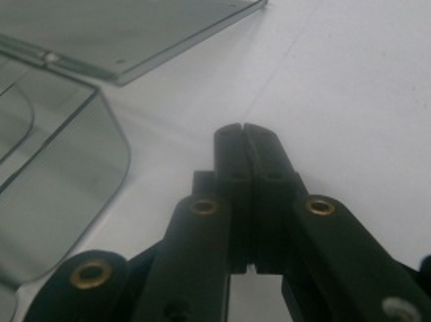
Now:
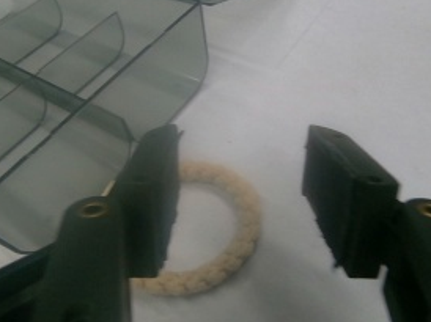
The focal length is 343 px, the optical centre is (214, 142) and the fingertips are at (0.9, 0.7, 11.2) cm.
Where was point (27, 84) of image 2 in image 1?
out of view
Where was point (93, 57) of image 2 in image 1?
out of view
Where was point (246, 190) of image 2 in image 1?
out of view
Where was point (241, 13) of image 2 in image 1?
[184, 65]
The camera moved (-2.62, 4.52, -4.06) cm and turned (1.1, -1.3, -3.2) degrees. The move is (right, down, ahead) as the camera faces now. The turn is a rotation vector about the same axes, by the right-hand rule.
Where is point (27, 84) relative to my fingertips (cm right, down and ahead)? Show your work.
Same point in image 1: out of view, so can't triangulate
Depth: about 18.0 cm
Right of the camera = (x - centre x) * depth / focal length = (27 - 214) * 18.0 / 343 = -9.8 cm
Down from the camera = (y - centre y) * depth / focal length = (84 - 142) * 18.0 / 343 = -3.0 cm
From the fingertips = (right, down, depth) - fingertips = (-9.8, -3.0, 18.0) - (0.9, 0.7, 11.2) = (-10.7, -3.7, 6.8) cm
Between the fingers? no
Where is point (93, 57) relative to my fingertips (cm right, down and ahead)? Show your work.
Same point in image 1: out of view, so can't triangulate
Depth: about 20.7 cm
Right of the camera = (x - centre x) * depth / focal length = (93 - 214) * 20.7 / 343 = -7.3 cm
Down from the camera = (y - centre y) * depth / focal length = (57 - 142) * 20.7 / 343 = -5.1 cm
From the fingertips = (right, down, depth) - fingertips = (-7.3, -5.1, 20.7) - (0.9, 0.7, 11.2) = (-8.2, -5.8, 9.5) cm
Between the fingers? no
